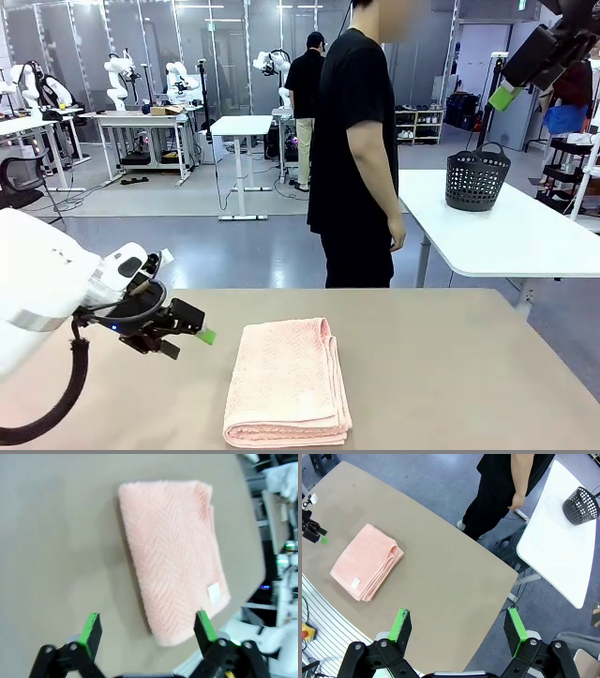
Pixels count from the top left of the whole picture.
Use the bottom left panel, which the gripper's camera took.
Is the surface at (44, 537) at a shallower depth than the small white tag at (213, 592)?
Yes.

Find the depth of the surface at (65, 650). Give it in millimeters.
The depth is 91 millimeters.

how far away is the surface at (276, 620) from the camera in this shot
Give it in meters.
1.447 meters, roughly.

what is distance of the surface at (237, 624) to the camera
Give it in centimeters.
Approximately 66.5 centimeters.

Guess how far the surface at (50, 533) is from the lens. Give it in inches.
It's about 8.2 inches away.

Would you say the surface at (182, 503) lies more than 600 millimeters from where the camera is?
No.

